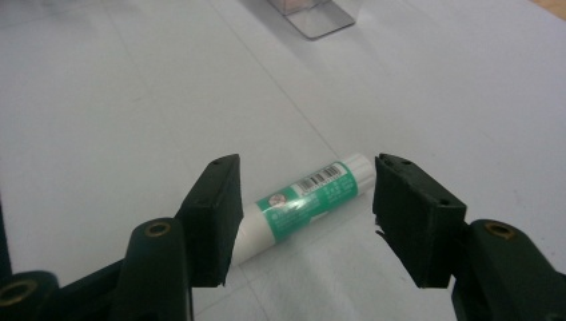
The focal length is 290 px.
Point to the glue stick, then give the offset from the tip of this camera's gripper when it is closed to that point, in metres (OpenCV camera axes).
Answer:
(303, 199), offset (0.003, 0.015, 0.047)

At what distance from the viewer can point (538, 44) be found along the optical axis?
27.3cm

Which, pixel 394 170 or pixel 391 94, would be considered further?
pixel 391 94

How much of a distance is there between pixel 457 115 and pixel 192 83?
0.691 ft

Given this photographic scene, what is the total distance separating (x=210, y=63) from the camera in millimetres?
245

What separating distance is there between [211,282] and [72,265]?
133mm

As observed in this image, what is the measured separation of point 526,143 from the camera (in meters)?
0.214

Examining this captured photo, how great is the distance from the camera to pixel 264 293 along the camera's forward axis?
6.21 inches

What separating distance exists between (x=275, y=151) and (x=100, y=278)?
0.490 ft

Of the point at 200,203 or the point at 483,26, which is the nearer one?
the point at 200,203

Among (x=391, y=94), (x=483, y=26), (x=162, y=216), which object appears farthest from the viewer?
(x=483, y=26)

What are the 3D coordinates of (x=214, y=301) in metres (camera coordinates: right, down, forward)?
(-0.037, 0.076, 0.155)

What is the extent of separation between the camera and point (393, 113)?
0.225 m

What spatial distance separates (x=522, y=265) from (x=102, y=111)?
0.248 metres

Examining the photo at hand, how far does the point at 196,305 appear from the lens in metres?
0.153

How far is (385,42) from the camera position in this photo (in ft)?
0.877

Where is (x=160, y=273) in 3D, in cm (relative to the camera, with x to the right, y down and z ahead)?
(-2.3, 2.1, 5.5)

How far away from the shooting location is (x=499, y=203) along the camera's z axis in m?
0.189
